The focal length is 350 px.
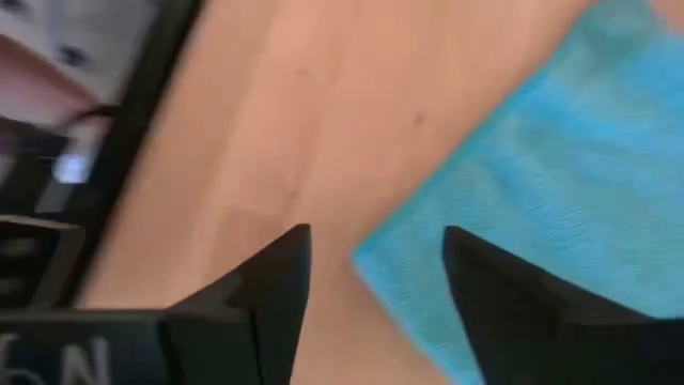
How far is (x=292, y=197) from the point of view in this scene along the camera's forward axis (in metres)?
0.180

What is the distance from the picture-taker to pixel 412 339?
0.159 meters

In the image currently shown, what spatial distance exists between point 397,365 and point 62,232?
171 mm

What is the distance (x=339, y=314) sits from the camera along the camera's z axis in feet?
0.540

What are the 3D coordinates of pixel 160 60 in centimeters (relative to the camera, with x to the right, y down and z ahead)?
(-10.8, -7.9, 20.7)

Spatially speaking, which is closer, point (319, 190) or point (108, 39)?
point (319, 190)

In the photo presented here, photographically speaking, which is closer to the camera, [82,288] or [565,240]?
[565,240]

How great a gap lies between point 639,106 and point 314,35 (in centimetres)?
17.4

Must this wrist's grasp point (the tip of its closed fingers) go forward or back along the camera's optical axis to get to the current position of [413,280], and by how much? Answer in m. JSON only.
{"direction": "forward", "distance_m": 0.055}

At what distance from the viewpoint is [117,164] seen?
0.636ft

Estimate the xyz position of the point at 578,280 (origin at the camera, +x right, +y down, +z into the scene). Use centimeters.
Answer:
(10.9, 4.1, 15.7)

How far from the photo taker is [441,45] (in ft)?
0.626

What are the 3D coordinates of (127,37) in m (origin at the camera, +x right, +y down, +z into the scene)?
(-0.132, -0.095, 0.213)

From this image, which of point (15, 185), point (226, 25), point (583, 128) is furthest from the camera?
point (226, 25)

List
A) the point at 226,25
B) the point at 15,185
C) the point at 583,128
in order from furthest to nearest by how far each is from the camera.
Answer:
the point at 226,25 → the point at 583,128 → the point at 15,185

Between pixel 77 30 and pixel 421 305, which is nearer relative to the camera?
pixel 421 305

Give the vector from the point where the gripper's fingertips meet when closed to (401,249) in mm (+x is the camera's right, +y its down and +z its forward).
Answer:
(19, 10, 58)

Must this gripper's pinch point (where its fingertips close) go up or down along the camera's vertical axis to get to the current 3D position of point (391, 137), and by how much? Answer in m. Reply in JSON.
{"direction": "up", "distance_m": 0.047}

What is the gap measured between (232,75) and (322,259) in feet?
0.388

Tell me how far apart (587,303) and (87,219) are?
0.216 m

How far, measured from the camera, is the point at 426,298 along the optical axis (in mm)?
161

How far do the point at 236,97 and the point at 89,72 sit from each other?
9.6cm

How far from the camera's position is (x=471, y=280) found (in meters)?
0.084

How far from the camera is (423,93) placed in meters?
0.185

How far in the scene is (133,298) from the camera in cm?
17.7

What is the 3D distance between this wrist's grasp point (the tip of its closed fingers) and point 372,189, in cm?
7.0

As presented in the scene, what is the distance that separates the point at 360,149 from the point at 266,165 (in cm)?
5.1
